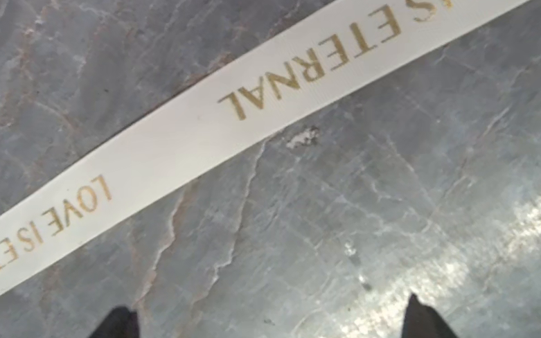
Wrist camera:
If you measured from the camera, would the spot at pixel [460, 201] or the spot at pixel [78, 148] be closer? the spot at pixel [460, 201]
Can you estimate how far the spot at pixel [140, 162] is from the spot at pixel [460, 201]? 10.6 cm
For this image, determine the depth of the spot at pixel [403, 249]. 15.3 cm
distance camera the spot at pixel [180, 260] 17.6 cm
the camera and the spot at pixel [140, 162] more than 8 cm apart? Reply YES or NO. YES
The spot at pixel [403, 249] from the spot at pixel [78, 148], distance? 11.7 cm
